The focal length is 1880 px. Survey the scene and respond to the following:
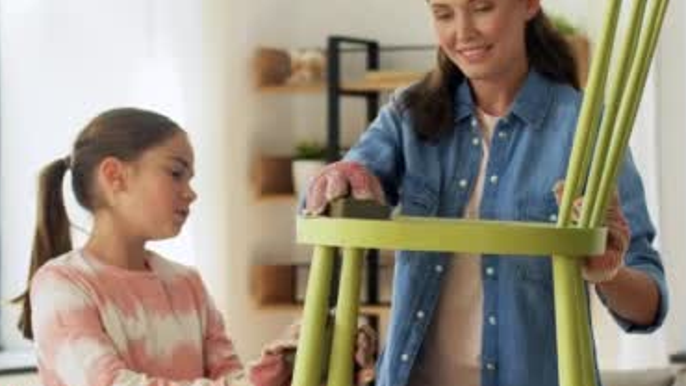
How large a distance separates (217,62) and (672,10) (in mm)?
1458

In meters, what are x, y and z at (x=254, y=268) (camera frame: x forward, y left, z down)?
(6.24, 0.29, 0.25)

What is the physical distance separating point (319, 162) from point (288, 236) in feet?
1.31

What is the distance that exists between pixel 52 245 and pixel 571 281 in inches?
42.7

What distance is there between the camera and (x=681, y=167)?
6.06 meters

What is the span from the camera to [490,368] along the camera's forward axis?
2097 mm

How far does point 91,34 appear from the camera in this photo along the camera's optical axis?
592 cm

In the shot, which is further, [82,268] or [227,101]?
[227,101]

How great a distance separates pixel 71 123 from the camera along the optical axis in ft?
19.6

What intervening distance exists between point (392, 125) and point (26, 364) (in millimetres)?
3755

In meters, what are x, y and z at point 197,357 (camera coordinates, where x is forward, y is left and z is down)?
(2.50, 0.19, 0.22)

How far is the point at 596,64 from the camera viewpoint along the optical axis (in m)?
1.72

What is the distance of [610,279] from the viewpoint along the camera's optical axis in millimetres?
1953

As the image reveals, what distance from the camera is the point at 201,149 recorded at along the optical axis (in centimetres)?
596

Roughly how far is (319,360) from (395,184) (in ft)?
1.24

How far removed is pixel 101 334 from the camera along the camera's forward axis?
2.36 metres

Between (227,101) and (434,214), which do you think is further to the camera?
(227,101)

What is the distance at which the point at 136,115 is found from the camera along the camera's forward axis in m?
2.56

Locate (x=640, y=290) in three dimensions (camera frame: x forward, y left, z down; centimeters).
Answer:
(210, -33, 11)

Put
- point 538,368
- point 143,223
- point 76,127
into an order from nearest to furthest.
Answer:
1. point 538,368
2. point 143,223
3. point 76,127

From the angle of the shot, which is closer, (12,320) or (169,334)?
(169,334)

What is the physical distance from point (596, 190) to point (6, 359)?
14.1 ft

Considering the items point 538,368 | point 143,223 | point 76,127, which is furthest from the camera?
point 76,127
